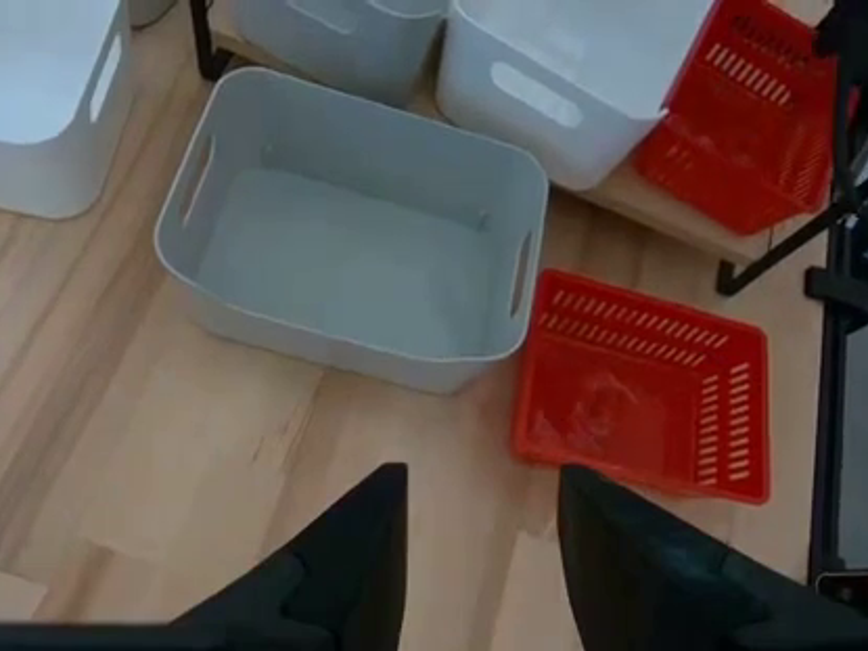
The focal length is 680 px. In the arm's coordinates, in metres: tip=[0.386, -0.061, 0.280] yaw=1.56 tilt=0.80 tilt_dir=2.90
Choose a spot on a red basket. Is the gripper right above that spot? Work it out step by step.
Red basket: pixel (643, 373)
Going straight down, the gripper lands at: (333, 633)
Error right in the image: about 0.197 m
Error up in the image: about 0.167 m
Image right, in the arm's axes = (cos(yaw), sin(yaw)) = (cos(1.56), sin(1.56)) = (0.011, 1.000)
Image up, in the arm's axes = (-sin(yaw), cos(yaw)) = (-1.000, 0.011)
Move = error right * image right + error up * image up = 0.197 * (0.011, 1.000) + 0.167 * (-1.000, 0.011) = (-0.165, 0.199) m
Goal = tip + move = (0.386, -0.061) + (-0.165, 0.199) = (0.221, 0.138) m
Distance to move = sqrt((-0.165)^2 + 0.199^2) = 0.259 m
Lined up (within 0.02 m)? 0.259 >= 0.02, so no
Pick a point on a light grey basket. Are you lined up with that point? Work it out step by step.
Light grey basket: pixel (350, 222)
Going straight down, the gripper lands at: (333, 633)
Error right in the image: about -0.006 m (measured parallel to the ground, though from here the point appears right of the landing spot)
Error up in the image: about 0.254 m
Image right, in the arm's axes = (cos(yaw), sin(yaw)) = (cos(1.56), sin(1.56)) = (0.011, 1.000)
Image up, in the arm's axes = (-sin(yaw), cos(yaw)) = (-1.000, 0.011)
Move = error right * image right + error up * image up = -0.006 * (0.011, 1.000) + 0.254 * (-1.000, 0.011) = (-0.254, -0.003) m
Goal = tip + move = (0.386, -0.061) + (-0.254, -0.003) = (0.132, -0.064) m
Distance to move = sqrt((-0.254)^2 + (-0.003)^2) = 0.254 m
Lined up (within 0.02 m)? 0.254 >= 0.02, so no
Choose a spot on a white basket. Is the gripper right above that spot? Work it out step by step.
White basket: pixel (559, 65)
Going straight down, the gripper lands at: (333, 633)
Error right in the image: about 0.095 m
Error up in the image: about 0.287 m
Image right, in the arm's axes = (cos(yaw), sin(yaw)) = (cos(1.56), sin(1.56)) = (0.011, 1.000)
Image up, in the arm's axes = (-sin(yaw), cos(yaw)) = (-1.000, 0.011)
Move = error right * image right + error up * image up = 0.095 * (0.011, 1.000) + 0.287 * (-1.000, 0.011) = (-0.286, 0.098) m
Goal = tip + move = (0.386, -0.061) + (-0.286, 0.098) = (0.100, 0.037) m
Distance to move = sqrt((-0.286)^2 + 0.098^2) = 0.302 m
Lined up (within 0.02 m)? 0.302 >= 0.02, so no
